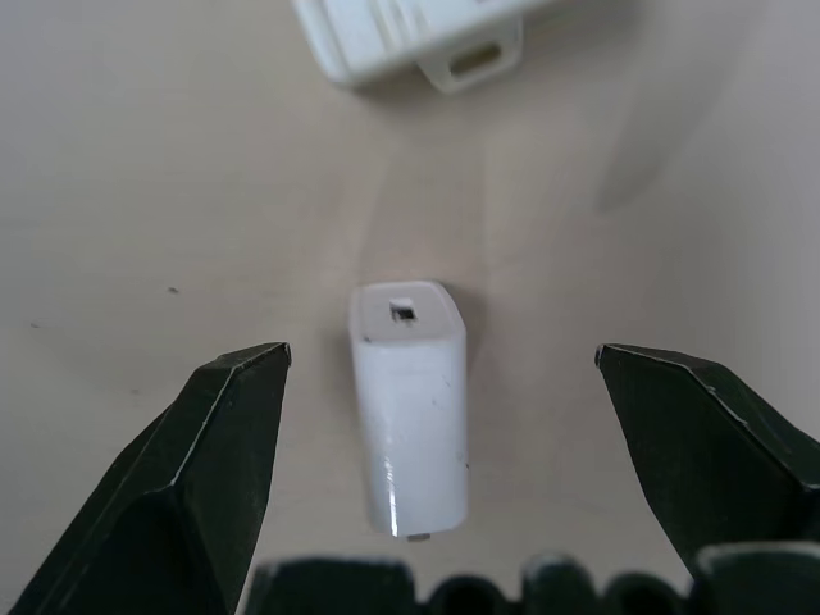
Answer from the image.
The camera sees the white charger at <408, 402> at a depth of 10.8 centimeters.
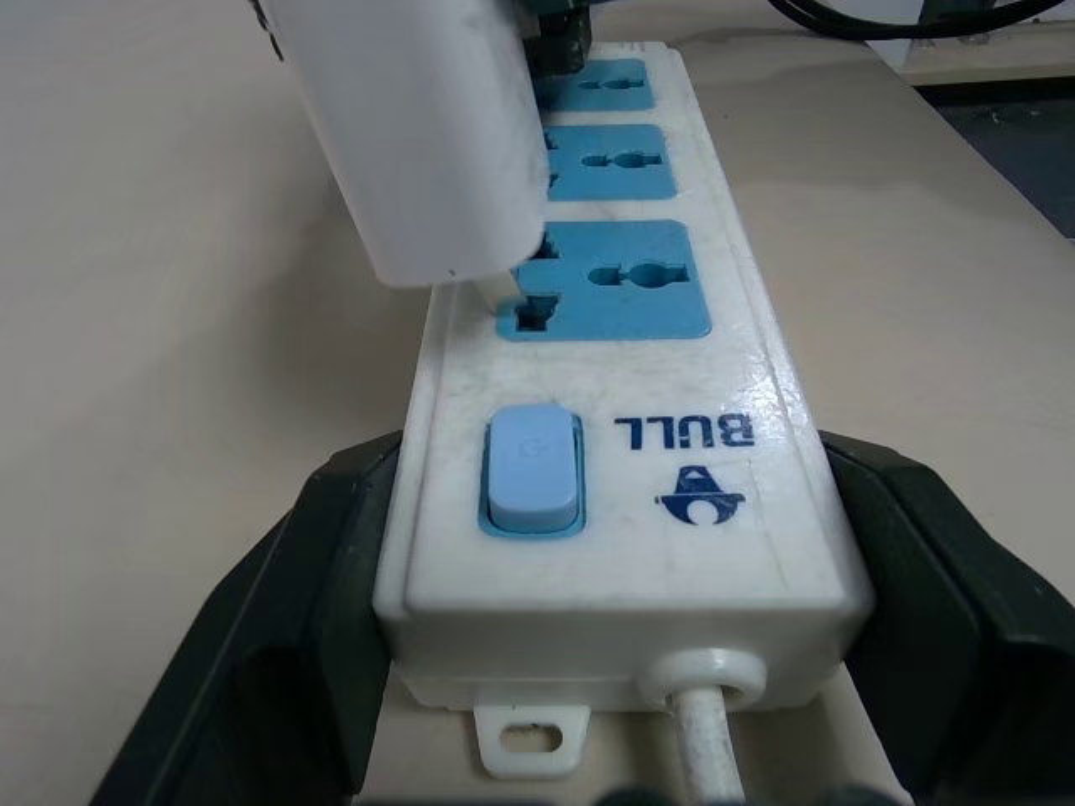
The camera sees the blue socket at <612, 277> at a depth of 11.5 centimeters.
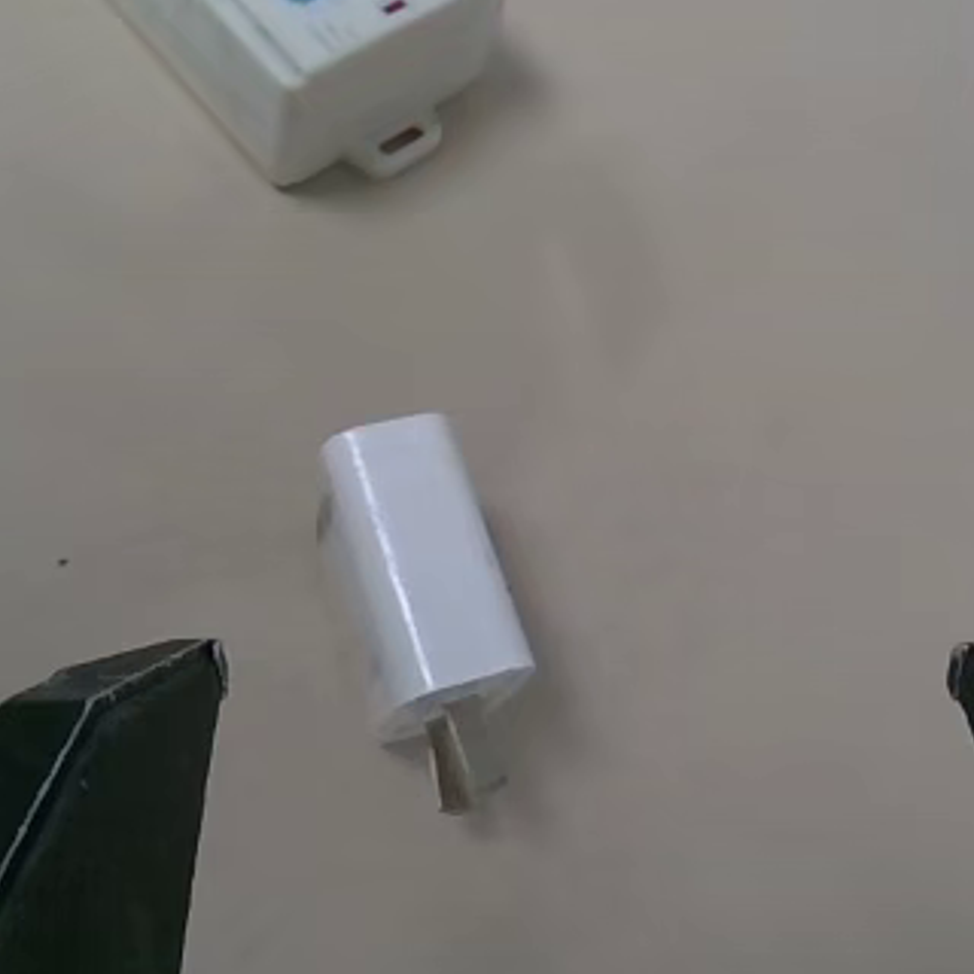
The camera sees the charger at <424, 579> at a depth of 19.5 centimeters.
